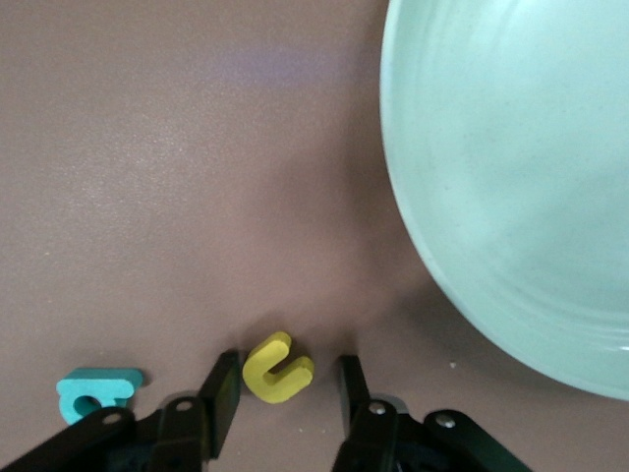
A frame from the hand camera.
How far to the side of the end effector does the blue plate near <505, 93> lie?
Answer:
7.4 cm to the right
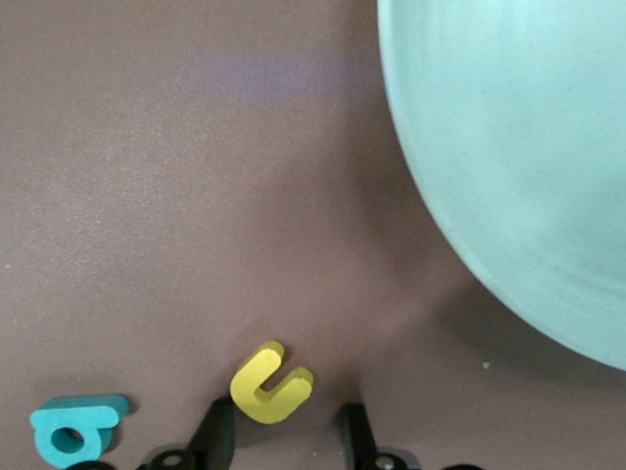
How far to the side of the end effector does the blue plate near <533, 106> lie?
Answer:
7.4 cm to the right
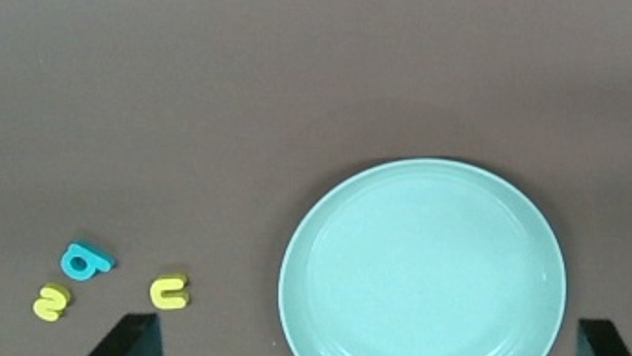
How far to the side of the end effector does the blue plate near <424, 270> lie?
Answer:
1.5 cm to the right
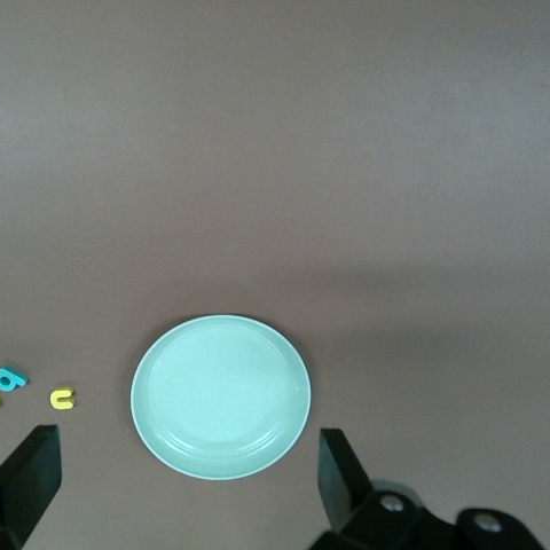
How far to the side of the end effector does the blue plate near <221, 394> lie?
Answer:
1.3 cm to the right
